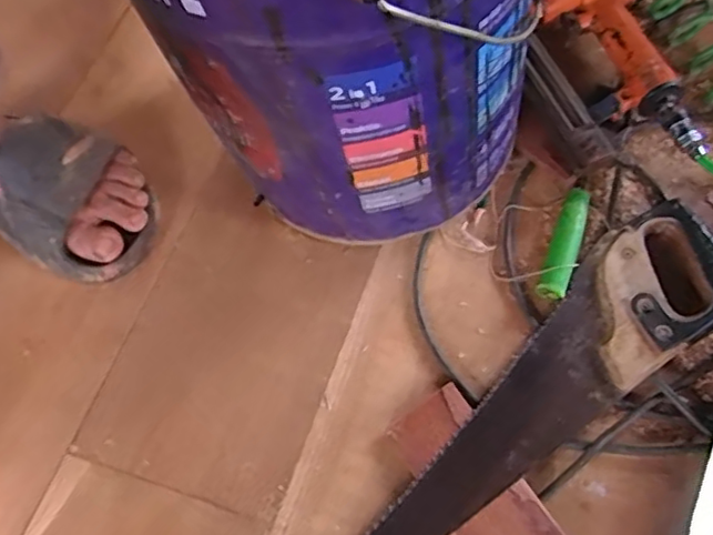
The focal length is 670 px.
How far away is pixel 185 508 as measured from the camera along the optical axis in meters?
0.52

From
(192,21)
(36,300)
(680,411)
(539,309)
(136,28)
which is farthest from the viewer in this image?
(136,28)

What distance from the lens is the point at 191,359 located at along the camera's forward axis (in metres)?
0.57

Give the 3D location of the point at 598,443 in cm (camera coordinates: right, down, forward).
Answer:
(18.5, 13.5, 49.4)

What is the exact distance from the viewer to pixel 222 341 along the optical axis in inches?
22.54

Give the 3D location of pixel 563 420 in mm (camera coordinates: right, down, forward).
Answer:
(157, 116, 492)

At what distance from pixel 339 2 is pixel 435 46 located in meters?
0.06

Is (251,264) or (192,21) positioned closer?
(192,21)

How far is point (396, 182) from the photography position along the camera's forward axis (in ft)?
1.61

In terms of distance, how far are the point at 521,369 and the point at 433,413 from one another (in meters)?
0.08

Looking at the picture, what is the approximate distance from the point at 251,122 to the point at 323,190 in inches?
2.89

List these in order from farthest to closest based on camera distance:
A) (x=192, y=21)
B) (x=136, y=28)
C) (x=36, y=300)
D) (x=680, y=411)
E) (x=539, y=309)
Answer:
(x=136, y=28) > (x=36, y=300) > (x=539, y=309) > (x=680, y=411) > (x=192, y=21)

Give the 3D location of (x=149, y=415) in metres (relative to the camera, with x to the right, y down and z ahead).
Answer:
(-0.163, 0.117, 0.554)

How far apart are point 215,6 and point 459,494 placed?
0.36m

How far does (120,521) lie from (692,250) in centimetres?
49.8

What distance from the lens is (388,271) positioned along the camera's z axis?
0.58 meters

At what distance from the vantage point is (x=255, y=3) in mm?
326

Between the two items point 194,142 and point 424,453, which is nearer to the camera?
point 424,453

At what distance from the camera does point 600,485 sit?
19.39 inches

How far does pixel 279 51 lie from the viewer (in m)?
0.36

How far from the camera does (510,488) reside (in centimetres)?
48.1

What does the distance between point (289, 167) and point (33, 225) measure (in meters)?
0.23

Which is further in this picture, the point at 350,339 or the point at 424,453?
the point at 350,339
